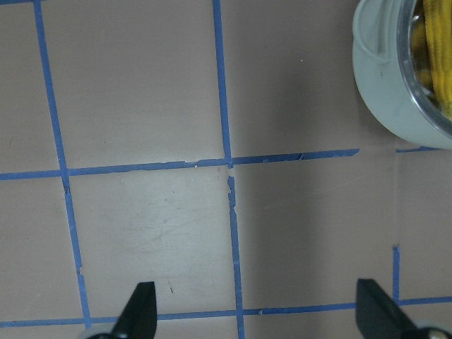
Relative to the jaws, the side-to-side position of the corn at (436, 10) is 21.3 centimetres to the right.
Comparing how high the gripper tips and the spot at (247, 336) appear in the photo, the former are higher.
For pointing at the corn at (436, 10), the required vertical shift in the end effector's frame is up.
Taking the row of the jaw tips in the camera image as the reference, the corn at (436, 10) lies above it.
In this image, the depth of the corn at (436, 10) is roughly 35.3 centimetres.
